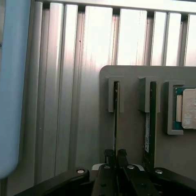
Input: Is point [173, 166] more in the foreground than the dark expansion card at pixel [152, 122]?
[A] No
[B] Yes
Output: A
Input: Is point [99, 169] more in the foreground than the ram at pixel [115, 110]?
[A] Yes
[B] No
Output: A
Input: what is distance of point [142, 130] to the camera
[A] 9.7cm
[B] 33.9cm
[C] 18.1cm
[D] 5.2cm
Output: C
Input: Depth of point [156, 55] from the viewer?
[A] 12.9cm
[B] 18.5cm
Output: B
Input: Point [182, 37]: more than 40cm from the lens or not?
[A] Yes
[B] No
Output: B
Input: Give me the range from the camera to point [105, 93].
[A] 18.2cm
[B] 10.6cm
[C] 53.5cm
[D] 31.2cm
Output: A
